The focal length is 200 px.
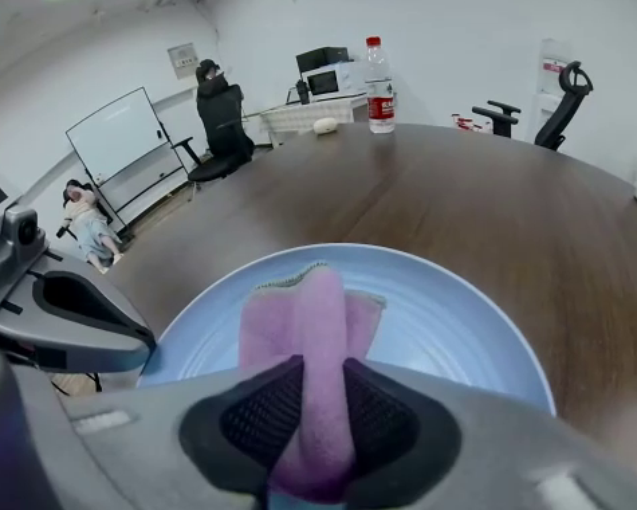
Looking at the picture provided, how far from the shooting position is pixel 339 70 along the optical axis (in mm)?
1221

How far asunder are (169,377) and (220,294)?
3.23 inches

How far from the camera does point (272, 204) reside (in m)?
0.31

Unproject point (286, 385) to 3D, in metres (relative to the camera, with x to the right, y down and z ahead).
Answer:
(-0.015, 0.062, 0.085)

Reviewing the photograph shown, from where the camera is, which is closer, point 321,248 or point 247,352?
point 247,352

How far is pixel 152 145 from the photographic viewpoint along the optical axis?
7.634 ft

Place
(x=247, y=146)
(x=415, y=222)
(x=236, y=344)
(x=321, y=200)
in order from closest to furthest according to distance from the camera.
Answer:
(x=236, y=344) → (x=415, y=222) → (x=321, y=200) → (x=247, y=146)

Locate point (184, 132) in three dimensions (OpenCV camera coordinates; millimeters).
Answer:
(-2240, -2070, 2737)

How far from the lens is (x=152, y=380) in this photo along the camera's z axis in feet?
0.40

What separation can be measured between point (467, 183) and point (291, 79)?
3.15 m

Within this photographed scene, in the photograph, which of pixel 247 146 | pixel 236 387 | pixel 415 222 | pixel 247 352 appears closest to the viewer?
pixel 236 387

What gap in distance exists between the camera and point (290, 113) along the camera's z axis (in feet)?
5.28

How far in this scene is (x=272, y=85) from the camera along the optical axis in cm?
247.6

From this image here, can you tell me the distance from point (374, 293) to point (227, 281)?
12.3cm

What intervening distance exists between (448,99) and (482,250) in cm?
235.9

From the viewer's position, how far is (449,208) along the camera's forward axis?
21.8 cm

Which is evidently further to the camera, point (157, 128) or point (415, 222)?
point (157, 128)

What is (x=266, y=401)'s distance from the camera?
71mm

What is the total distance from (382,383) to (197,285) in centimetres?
22.4

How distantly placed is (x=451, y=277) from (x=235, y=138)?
6.144ft

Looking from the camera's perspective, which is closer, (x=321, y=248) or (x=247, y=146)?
(x=321, y=248)

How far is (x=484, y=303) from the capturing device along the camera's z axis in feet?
0.36

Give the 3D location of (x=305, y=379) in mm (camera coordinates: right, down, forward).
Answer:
(-7, 67, 98)
